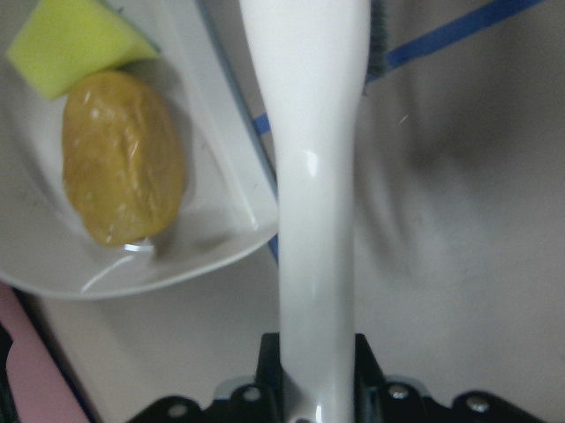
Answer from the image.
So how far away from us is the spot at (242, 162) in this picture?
Approx. 24.2 centimeters
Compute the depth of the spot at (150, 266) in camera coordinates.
Approx. 28.3 centimeters
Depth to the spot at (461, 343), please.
Approx. 24.3 centimeters
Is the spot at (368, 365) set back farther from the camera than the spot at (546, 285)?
No
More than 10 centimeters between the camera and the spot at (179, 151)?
Yes
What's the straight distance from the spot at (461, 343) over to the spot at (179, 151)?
Approx. 20.3 centimeters
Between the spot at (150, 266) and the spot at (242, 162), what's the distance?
Approx. 10.3 centimeters
